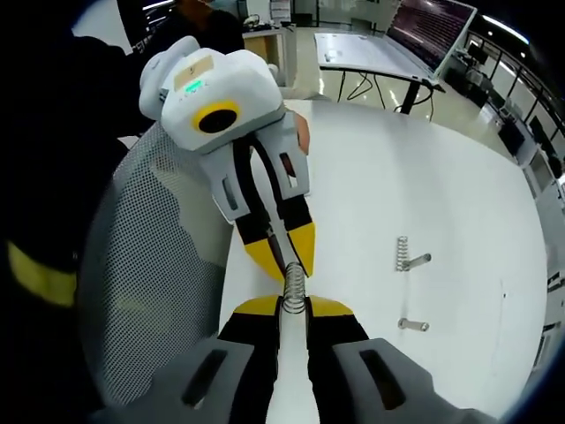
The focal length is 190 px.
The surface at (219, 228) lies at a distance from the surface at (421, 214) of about thirty-four centimetres.
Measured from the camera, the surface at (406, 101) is forty-five centimetres away.
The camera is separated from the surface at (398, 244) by twenty-five centimetres.
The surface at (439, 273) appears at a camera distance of twenty-two centimetres.
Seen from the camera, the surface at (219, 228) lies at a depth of twenty-eight centimetres.
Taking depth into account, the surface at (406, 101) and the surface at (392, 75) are thirty-one centimetres apart.
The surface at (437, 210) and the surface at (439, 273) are twelve centimetres apart.
